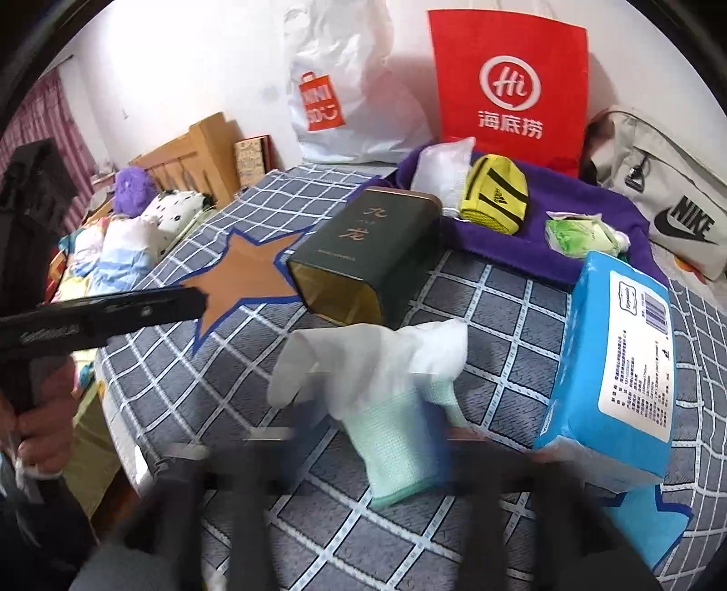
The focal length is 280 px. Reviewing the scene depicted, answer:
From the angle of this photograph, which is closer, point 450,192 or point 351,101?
point 450,192

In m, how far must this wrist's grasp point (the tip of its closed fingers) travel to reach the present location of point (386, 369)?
0.025

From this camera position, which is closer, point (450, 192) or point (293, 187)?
point (450, 192)

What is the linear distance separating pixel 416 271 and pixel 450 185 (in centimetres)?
12.8

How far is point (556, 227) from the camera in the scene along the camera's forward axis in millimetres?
229

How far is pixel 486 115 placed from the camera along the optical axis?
1.015 ft

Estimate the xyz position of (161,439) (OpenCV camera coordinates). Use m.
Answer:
(-0.171, 0.106, 0.164)

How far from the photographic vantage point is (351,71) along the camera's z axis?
0.282m

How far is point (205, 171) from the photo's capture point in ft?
2.722

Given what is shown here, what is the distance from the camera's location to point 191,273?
301 millimetres

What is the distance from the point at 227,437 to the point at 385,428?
11.8 centimetres

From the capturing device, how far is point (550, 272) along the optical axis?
0.207 m

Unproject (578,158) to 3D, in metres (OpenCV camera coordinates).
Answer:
(0.297, -0.214, 0.271)

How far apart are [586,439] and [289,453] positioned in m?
0.130

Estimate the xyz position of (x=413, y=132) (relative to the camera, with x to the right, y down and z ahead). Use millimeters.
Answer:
(71, -283, 379)

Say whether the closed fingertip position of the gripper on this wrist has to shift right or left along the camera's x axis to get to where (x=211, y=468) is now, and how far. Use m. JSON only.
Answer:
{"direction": "left", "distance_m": 0.049}

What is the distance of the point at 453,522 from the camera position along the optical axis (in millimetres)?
121

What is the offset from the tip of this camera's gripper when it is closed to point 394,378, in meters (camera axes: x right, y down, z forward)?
(0.013, 0.001, 0.022)

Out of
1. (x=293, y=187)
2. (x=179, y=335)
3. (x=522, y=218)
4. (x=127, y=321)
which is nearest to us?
(x=127, y=321)

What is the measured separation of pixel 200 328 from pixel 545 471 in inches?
11.37

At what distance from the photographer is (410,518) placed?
127 millimetres

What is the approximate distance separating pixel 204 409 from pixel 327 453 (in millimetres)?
108

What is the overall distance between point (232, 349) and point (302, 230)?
0.562 ft

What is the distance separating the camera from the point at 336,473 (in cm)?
15.1

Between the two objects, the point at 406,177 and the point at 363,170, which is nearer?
the point at 406,177

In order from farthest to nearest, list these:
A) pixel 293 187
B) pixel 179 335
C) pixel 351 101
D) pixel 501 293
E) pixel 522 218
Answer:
pixel 293 187 > pixel 351 101 > pixel 522 218 > pixel 179 335 > pixel 501 293

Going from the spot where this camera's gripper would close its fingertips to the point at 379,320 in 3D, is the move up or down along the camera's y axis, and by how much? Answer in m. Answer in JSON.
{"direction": "up", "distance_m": 0.029}
